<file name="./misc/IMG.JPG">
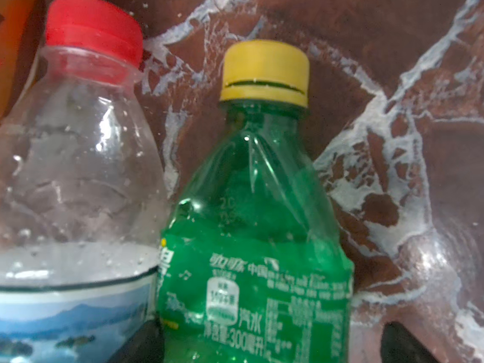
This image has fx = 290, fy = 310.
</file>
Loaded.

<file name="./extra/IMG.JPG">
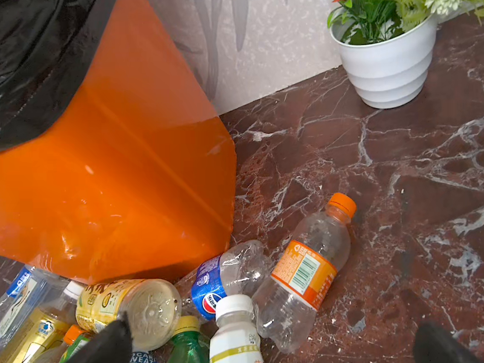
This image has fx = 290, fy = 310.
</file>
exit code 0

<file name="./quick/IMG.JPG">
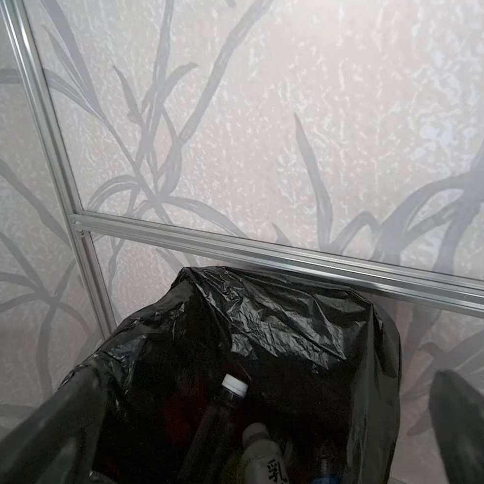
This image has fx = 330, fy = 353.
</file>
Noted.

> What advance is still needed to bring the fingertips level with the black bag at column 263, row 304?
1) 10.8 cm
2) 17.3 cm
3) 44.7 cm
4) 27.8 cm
4)
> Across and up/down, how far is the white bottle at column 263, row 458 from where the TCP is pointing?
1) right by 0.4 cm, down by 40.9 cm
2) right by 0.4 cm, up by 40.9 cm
1)
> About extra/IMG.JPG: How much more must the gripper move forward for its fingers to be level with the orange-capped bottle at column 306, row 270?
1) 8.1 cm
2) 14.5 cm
2)
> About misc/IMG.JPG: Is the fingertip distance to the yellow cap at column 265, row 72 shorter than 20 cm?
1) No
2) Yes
2)
